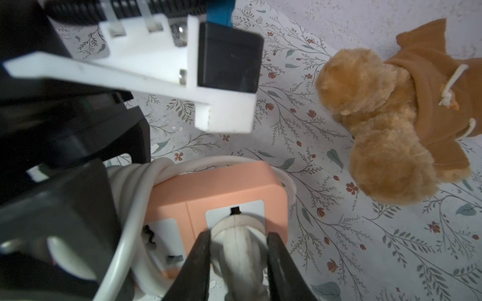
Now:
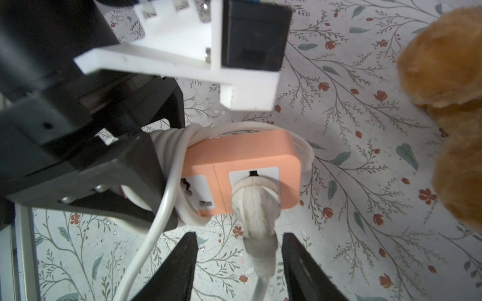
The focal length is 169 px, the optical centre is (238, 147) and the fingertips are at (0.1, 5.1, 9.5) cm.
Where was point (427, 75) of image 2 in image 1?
[332, 91]
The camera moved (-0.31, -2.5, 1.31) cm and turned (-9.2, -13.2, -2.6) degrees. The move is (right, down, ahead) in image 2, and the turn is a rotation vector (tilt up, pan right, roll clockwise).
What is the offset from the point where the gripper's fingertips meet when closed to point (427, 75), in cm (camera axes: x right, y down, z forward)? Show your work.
Match in image 1: (332, 91)
Lens distortion: small
With the camera's turn undone = (332, 91) rotated by (9.2, 13.2, 2.6) degrees = (407, 51)
Parallax in y = 51 - 75 = -24 px
Pixels from centre = 51 - 147 = -96 px
Depth = (focal length * move down - pixels from centre * move ahead) / parallax = (169 * (-2.5) - (-96) * 1.31) / (-24) = (-422.5 - (-125.76)) / (-24) = -296.74 / (-24) = 12.4 cm
Right of the camera ~ 14.0 cm
Down from the camera ~ -4.9 cm
Offset = (right, down, depth) - fingertips = (14.0, -4.9, 12.4) - (0.1, 5.1, 9.5) = (13.9, -10.0, 2.9) cm
Would closing now pinch that exact spot? no
